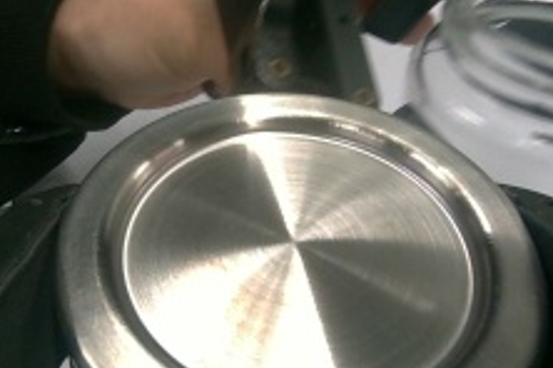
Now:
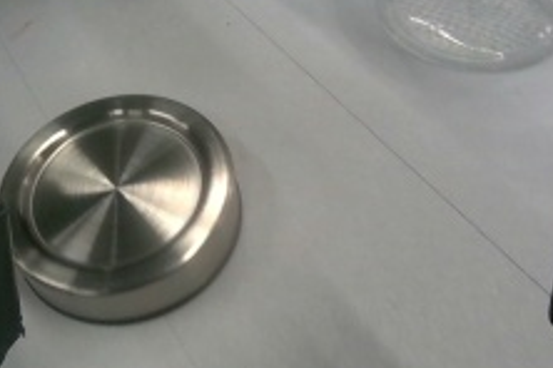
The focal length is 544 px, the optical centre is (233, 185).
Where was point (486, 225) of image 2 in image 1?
out of view
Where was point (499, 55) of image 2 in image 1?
out of view
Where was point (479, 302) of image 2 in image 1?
out of view
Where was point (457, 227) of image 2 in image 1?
out of view
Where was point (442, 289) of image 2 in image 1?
out of view
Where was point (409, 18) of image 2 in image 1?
out of view
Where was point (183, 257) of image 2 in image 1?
out of view
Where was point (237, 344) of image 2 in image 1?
out of view
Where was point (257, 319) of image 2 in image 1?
out of view
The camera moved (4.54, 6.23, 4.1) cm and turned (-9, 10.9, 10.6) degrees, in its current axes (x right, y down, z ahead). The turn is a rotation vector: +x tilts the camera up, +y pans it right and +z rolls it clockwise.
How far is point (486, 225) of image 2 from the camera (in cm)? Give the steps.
Same point in image 1: out of view, so can't triangulate
Depth ≈ 16.4 cm
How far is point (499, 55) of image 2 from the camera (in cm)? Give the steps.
Same point in image 1: out of view, so can't triangulate
Depth ≈ 20.3 cm
